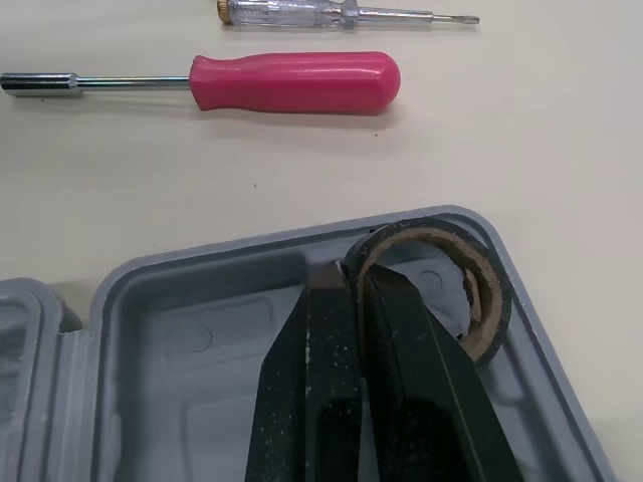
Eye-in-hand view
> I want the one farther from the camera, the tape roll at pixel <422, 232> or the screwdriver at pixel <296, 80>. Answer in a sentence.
My answer is the screwdriver.
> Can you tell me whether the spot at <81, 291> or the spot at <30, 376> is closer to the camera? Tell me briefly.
Going with the spot at <30, 376>.
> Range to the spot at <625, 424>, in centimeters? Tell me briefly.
Somewhere near 11.1 centimetres.
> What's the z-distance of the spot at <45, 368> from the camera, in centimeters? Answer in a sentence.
I'd say 10.1 centimetres.
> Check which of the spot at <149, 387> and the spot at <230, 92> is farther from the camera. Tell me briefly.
The spot at <230, 92>, by depth.
